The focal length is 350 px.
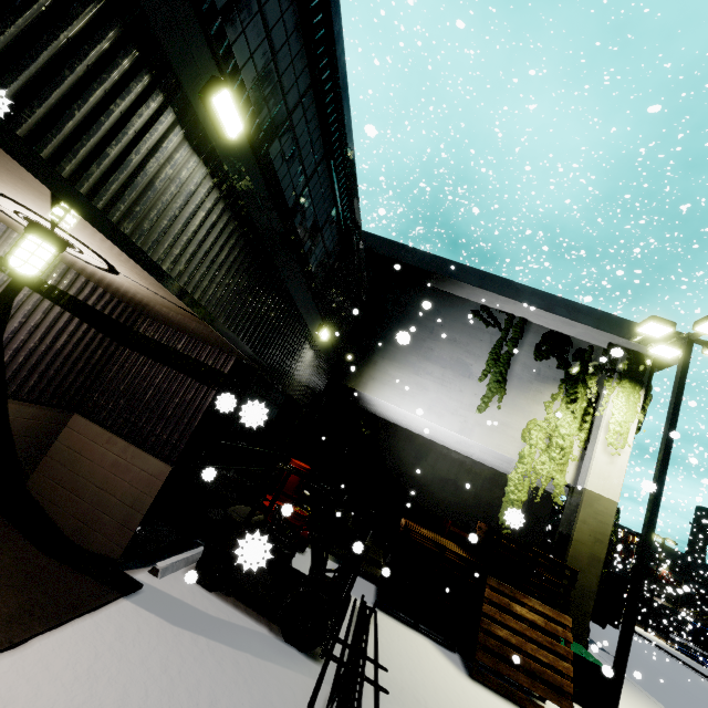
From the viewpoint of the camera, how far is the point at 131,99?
2.81m

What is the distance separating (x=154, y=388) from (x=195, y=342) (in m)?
0.98

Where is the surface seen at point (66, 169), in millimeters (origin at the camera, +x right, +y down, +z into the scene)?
(-2108, -1353, 2600)

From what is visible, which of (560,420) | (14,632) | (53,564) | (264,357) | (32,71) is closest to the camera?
(32,71)

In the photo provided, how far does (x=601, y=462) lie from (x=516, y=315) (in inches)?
219

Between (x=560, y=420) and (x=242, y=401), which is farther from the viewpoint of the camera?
(x=560, y=420)

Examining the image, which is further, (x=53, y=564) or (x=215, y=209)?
(x=53, y=564)

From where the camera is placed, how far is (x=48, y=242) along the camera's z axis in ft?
10.5

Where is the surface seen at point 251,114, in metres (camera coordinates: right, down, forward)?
(-1.18, -2.75, 4.07)

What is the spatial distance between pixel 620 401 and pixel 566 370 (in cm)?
177

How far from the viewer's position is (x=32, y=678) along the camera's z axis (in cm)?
305

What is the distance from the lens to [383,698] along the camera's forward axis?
5.12 meters

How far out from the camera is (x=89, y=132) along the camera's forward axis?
2637mm

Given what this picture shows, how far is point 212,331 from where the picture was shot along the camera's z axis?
4309 millimetres

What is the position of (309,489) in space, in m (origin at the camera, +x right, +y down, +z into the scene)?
(-1.57, 4.74, 12.39)

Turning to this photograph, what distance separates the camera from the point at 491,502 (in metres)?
14.9

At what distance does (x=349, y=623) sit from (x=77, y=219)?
752 cm

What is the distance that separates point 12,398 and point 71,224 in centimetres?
364

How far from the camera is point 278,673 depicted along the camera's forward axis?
4.57 m

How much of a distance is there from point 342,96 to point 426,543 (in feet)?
32.5

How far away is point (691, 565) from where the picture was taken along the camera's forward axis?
239 feet

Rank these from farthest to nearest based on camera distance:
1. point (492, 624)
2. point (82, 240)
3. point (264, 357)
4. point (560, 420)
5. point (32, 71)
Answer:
point (560, 420), point (492, 624), point (264, 357), point (82, 240), point (32, 71)

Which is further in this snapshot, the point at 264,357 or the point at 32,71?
the point at 264,357
